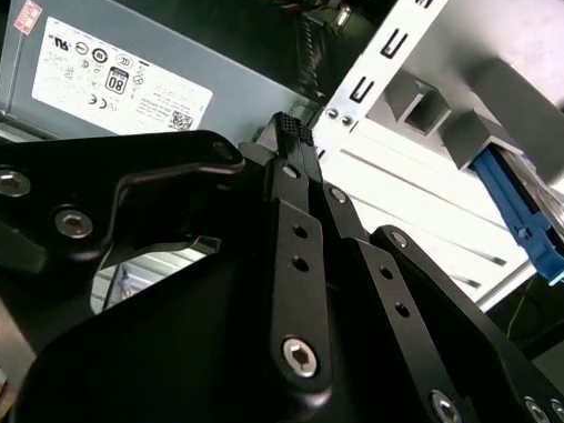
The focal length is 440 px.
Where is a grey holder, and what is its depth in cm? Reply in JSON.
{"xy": [527, 118], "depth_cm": 27.8}
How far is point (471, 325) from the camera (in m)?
0.095
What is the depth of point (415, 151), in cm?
39.4
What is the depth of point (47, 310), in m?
0.068
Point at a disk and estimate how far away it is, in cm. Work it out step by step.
Position in the image: (519, 221)
Opposite edges: (507, 225), (535, 206)
Span in pixels = √((535 - 507)² + (225 - 206)²) = 34 px
Real span ≈ 2.1 cm
Depth = focal length × real span / span in pixels = 440 × 2.1 / 34 = 27.2 cm
